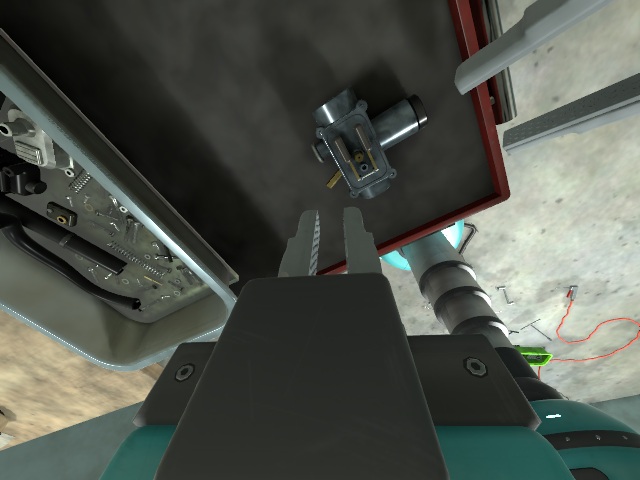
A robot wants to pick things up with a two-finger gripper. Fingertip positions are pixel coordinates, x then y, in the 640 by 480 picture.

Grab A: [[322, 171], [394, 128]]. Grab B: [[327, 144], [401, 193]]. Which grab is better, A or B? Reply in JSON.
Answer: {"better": "A", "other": "finger_hits_object"}

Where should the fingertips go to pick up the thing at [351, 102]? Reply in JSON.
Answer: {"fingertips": [[326, 167], [387, 130]]}

